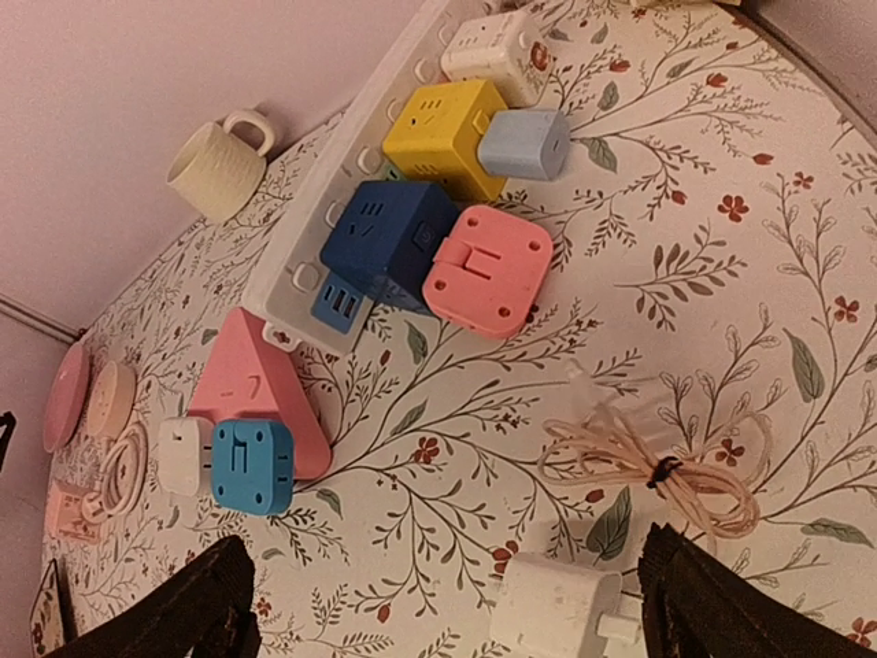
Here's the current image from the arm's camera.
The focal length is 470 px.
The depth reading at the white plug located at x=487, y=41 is 27.6 cm.
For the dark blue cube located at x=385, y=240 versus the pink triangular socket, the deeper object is the pink triangular socket.
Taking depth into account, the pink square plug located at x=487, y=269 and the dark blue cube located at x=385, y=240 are 5.4 cm apart.
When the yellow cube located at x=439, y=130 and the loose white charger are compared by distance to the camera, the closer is the loose white charger.
